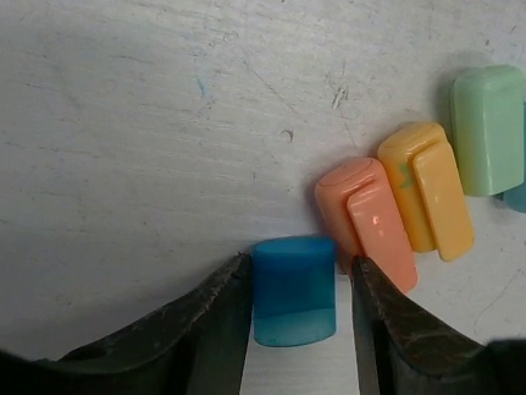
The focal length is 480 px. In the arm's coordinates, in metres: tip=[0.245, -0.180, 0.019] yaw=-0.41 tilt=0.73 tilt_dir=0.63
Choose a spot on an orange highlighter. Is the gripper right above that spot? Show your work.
Orange highlighter: pixel (355, 198)
Going straight down, the gripper lands at: (300, 266)
Offset right in the picture ~ 0.014 m
Offset up in the picture ~ 0.021 m
Picture right, in the arm's axes = (cos(yaw), sin(yaw)) = (cos(-0.41), sin(-0.41)) = (0.917, -0.399)
Picture up, in the arm's axes = (-sin(yaw), cos(yaw)) = (0.399, 0.917)
Move = offset right * picture right + offset up * picture up = 0.014 * (0.917, -0.399) + 0.021 * (0.399, 0.917) = (0.021, 0.014) m
New position = tip + move = (0.245, -0.180) + (0.021, 0.014) = (0.266, -0.166) m
Length of the move = sqrt(0.021**2 + 0.014**2) = 0.025 m
Lined up (within 0.02 m)? 0.025 >= 0.02, so no
